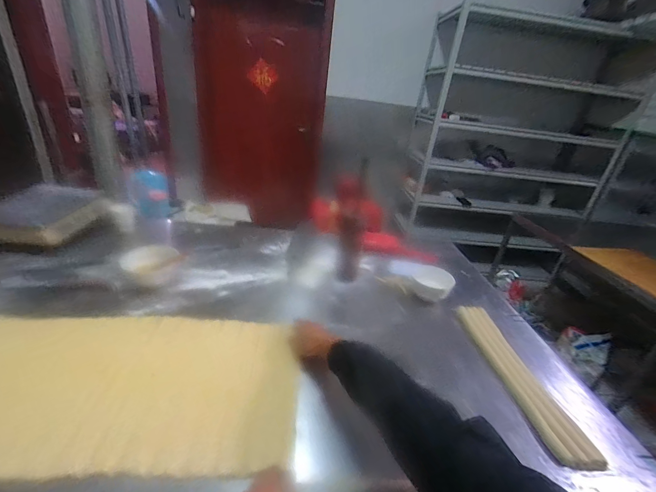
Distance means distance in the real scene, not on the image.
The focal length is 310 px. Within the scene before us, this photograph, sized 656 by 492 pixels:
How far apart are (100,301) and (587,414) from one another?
1.24 meters

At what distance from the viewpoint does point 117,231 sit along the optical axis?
115.8cm

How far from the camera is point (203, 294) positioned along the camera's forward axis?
2.991ft

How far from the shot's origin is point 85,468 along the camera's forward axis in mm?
476

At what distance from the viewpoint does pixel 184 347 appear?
702 mm

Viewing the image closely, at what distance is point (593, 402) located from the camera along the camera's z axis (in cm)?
70.3

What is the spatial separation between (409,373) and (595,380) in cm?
124.0

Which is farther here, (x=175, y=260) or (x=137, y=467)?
(x=175, y=260)

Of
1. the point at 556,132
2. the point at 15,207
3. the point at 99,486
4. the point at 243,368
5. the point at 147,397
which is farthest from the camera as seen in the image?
the point at 556,132

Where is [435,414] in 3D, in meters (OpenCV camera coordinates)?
(0.160, 0.250, 0.454)

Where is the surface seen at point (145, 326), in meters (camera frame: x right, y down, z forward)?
(-0.449, 0.198, 0.753)

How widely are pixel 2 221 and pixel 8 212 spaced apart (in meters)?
0.06

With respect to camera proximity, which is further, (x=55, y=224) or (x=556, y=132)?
(x=556, y=132)

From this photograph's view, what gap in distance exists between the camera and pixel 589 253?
1.42m

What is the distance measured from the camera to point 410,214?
9.232 ft

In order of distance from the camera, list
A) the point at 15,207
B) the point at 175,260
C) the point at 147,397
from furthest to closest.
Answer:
the point at 15,207
the point at 175,260
the point at 147,397

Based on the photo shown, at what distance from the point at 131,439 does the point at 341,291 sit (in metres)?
0.62

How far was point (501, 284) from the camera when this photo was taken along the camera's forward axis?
2.03 meters

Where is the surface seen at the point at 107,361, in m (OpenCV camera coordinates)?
(-0.466, 0.245, 0.647)

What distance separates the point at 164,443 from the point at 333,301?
1.842 ft

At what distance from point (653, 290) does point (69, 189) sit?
250.8cm

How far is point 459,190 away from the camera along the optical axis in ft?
8.42

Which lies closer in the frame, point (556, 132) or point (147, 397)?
point (147, 397)
